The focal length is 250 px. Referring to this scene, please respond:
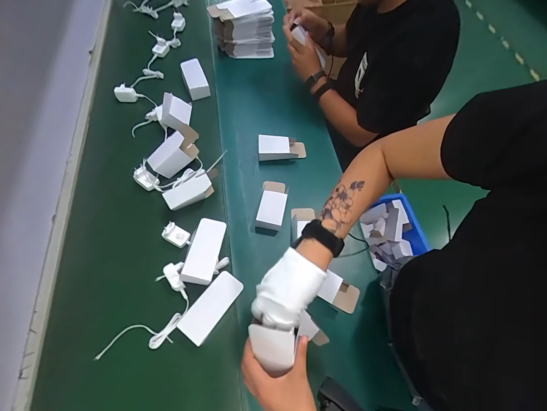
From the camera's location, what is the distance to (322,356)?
1.827 feet

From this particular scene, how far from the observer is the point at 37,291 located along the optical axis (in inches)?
22.57

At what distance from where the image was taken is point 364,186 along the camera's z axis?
0.424 m

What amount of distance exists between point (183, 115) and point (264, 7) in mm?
500

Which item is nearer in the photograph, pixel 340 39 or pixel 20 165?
pixel 20 165

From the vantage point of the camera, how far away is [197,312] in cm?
53.6

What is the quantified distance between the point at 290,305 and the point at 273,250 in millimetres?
326

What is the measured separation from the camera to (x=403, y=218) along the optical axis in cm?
111.8

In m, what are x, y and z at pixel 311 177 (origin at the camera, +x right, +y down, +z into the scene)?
(0.115, -0.084, 0.775)

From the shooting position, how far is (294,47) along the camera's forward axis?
74.8 centimetres

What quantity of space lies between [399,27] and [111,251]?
0.962 metres

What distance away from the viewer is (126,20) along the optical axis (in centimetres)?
103.9

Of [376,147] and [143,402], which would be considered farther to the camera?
[143,402]

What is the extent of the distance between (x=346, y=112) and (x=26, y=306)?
90.8cm

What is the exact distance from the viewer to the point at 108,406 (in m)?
0.570

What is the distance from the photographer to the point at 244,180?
0.742m

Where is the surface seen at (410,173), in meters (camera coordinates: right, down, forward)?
(0.185, -0.043, 0.345)

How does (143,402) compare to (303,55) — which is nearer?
(143,402)

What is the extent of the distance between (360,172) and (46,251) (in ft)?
2.435

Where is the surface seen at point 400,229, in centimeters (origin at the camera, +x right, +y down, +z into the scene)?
(56.1, 10.8, 113.0)

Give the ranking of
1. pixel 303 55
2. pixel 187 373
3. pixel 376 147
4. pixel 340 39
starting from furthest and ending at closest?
pixel 340 39
pixel 303 55
pixel 187 373
pixel 376 147

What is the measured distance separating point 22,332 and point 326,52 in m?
1.161

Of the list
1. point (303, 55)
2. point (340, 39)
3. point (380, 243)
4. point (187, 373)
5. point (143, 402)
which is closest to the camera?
point (143, 402)
